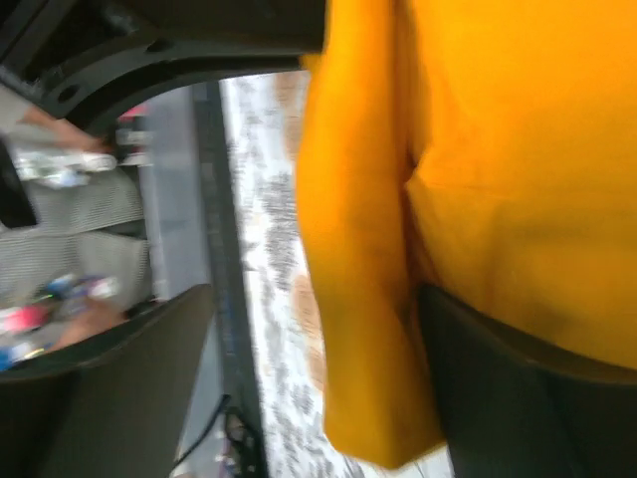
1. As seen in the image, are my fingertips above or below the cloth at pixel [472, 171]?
The fingertips appear below the cloth at pixel [472, 171] in the image.
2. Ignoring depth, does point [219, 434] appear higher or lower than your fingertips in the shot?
Point [219, 434] is lower in the shot.
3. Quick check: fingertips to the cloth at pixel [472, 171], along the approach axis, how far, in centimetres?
Roughly 1.5 centimetres ahead of the tips.
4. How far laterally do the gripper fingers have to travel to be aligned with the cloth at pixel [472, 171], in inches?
Around 2.0 inches right.
